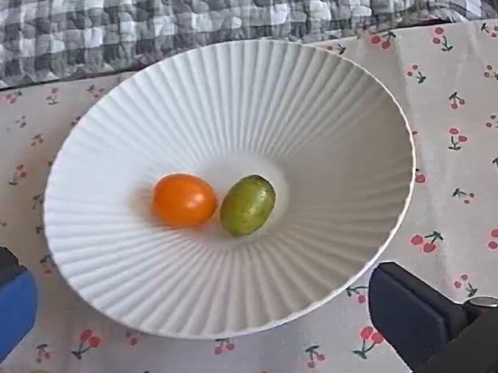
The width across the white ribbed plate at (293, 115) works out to 21.2 cm.
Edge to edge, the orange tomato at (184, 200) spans 3.8 cm.
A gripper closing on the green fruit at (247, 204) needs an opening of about 2.8 cm.
